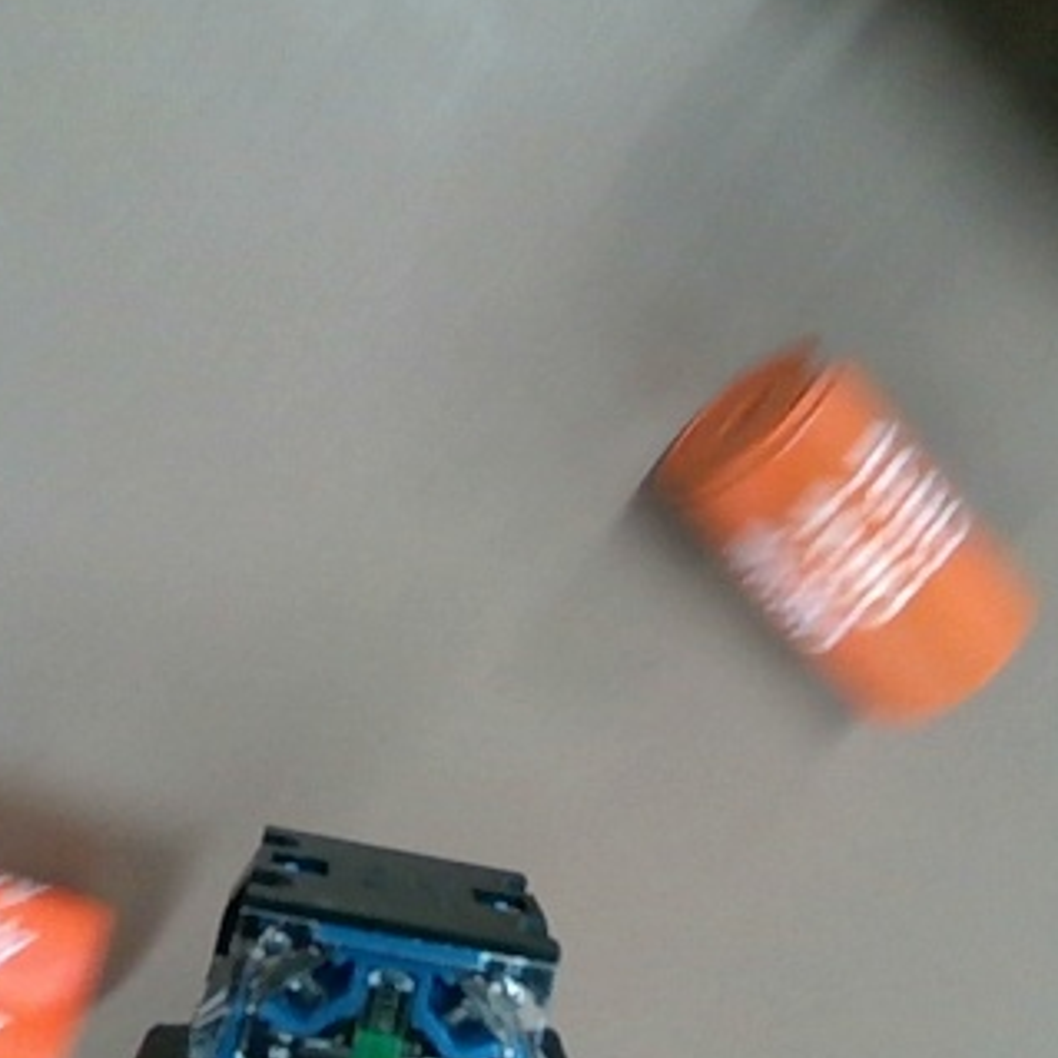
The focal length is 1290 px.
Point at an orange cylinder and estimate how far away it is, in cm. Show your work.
Location: (800, 472)
Edges: (725, 389), (979, 686)
Apparent size = √((979 - 725)² + (686 - 389)²) = 391 px
True size ≈ 8.8 cm
Distance from the camera = focal length × true size / apparent size = 1290 × 8.8 / 391 = 29.0 cm
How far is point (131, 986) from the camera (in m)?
0.320
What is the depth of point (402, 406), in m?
0.294
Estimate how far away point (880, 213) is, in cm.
30.1
